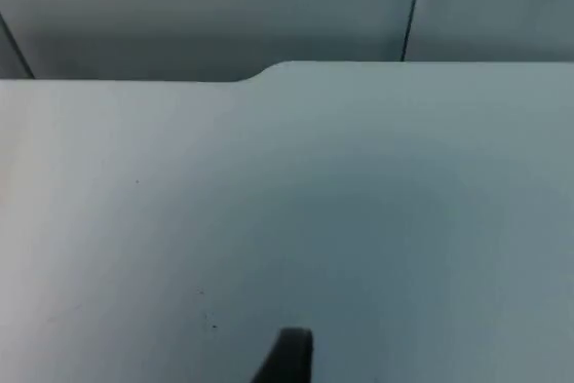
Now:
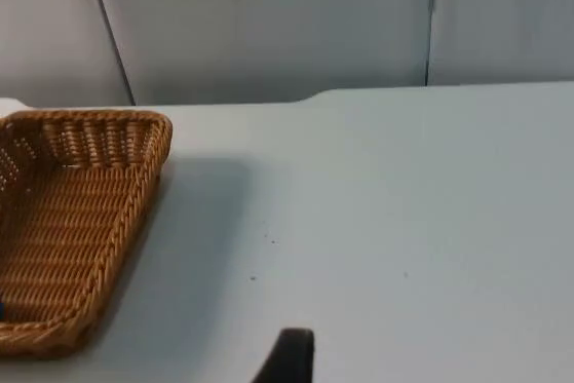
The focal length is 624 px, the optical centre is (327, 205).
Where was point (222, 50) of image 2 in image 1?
[134, 9]
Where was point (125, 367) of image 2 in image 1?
out of view
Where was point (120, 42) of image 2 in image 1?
out of view
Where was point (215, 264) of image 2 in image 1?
[144, 367]
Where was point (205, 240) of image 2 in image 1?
[130, 327]
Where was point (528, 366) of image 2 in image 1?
out of view
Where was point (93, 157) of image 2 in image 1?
out of view
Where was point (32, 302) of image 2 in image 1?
out of view
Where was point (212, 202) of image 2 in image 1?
[135, 262]
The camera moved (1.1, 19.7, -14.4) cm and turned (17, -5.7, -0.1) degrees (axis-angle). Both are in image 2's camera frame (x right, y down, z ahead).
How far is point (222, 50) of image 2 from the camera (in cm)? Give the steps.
In image 1: (134, 9)
Lens distortion: small
With the camera's turn undone = (134, 9) rotated by (-17, 5.7, 0.1) degrees = (208, 202)
Disparity in y = 202 - 50 = 152 px
Pixels from centre = 202 - 205 = -3 px
Depth = (focal length * move down - pixels from centre * move ahead) / disparity = (624 * 19.7 - (-3) * (-14.4)) / 152 = (12292.8 - 43.2) / 152 = 12249.6 / 152 = 80.6 cm
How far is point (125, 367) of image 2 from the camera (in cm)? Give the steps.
In image 1: out of view, so can't triangulate
Estimated depth ≈ 48.1 cm
